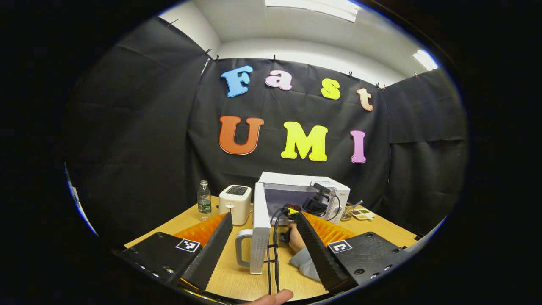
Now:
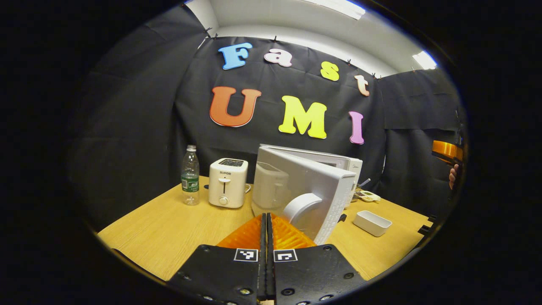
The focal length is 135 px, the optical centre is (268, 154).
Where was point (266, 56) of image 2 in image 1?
[266, 79]
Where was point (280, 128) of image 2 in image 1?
[282, 155]
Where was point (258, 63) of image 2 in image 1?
[260, 88]
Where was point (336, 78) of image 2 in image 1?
[337, 96]
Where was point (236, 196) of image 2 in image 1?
[239, 218]
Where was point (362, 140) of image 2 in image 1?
[364, 159]
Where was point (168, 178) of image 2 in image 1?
[187, 199]
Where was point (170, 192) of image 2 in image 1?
[188, 210]
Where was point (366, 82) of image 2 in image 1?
[369, 95]
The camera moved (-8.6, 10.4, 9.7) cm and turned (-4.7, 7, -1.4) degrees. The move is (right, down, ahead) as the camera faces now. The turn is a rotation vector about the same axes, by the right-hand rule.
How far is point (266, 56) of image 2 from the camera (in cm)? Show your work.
Match in image 1: (266, 79)
Lens distortion: too large to triangulate
Estimated depth ≈ 78.7 cm
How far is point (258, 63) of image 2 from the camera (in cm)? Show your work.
Match in image 1: (260, 88)
Lens distortion: too large to triangulate
Estimated depth ≈ 78.1 cm
